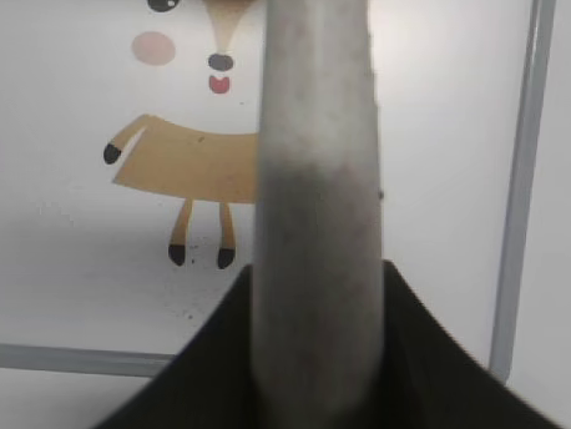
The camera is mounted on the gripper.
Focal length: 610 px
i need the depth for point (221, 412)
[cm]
approximately 7.4 centimetres
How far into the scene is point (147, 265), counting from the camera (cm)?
approximately 20.9 centimetres
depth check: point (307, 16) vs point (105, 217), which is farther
point (105, 217)
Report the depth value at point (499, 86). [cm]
approximately 20.2 centimetres
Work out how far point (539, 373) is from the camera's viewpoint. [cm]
approximately 22.0 centimetres
